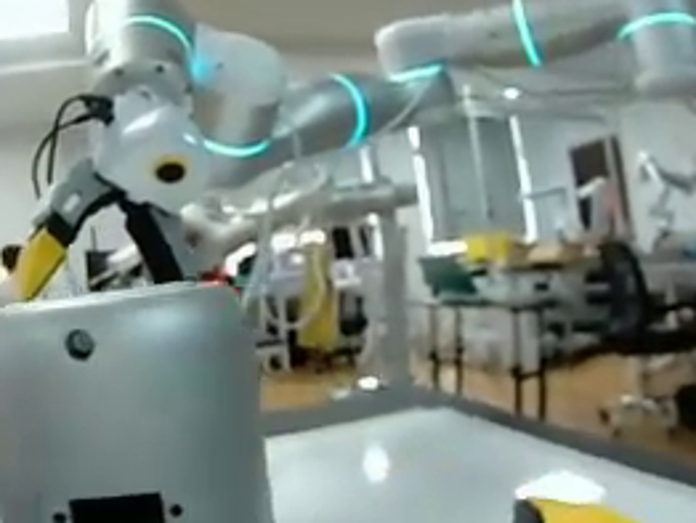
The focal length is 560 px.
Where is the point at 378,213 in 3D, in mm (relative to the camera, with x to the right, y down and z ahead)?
(122, -183, 2193)

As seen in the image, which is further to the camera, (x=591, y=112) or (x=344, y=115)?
(x=591, y=112)

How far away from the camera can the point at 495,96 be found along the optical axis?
4.971 metres

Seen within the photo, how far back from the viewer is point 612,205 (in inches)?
210.33

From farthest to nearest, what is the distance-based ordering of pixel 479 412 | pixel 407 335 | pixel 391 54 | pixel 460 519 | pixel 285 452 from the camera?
pixel 407 335 > pixel 391 54 > pixel 479 412 > pixel 285 452 > pixel 460 519

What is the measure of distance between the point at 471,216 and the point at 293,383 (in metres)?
2.269

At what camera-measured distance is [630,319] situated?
2527 millimetres

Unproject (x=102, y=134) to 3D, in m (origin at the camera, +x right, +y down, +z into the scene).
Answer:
(-0.176, -0.095, 0.376)

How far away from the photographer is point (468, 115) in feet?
16.350

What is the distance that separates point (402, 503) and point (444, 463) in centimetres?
9.3

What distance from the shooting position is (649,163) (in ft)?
11.427

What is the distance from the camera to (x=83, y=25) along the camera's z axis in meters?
3.046

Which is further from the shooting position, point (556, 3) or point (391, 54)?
point (391, 54)

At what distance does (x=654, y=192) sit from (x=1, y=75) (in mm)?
4621

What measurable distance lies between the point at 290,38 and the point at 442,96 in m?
3.478

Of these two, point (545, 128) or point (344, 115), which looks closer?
point (344, 115)

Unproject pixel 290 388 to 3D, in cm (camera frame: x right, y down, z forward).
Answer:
(-36.7, 86.1, 374.1)

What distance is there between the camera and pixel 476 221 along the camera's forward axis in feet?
16.508

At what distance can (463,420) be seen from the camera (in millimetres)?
648

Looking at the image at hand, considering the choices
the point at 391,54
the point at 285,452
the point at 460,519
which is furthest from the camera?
the point at 391,54

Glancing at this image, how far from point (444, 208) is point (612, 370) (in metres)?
2.105

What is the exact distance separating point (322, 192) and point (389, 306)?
87.5cm

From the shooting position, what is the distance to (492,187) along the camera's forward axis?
5.047 metres
